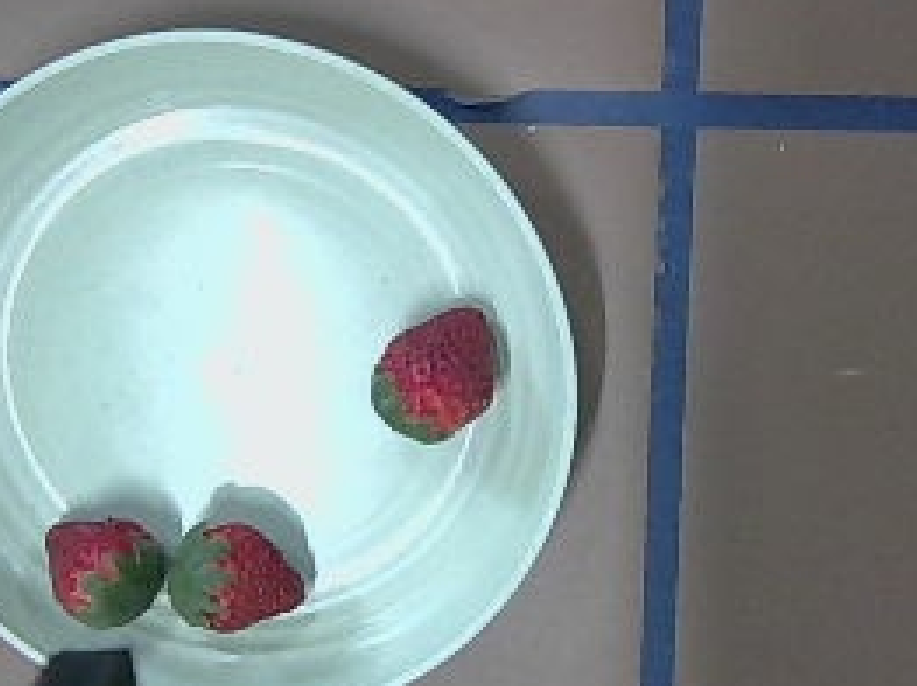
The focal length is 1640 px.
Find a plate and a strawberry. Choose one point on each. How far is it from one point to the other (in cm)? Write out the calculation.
Plate: at (152, 271), depth ≈ 46.2 cm
Strawberry: at (432, 376), depth ≈ 43.3 cm
Offset across the image ≈ 8.5 cm
Depth offset = 46.2 − 43.3 = 2.9 cm
Straight-line distance = √(offset across the image² + depth offset²) = √(8.5² + 2.9²) = 9.0 cm
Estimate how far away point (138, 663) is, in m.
0.473
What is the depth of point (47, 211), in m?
0.456
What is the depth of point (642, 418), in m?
0.465
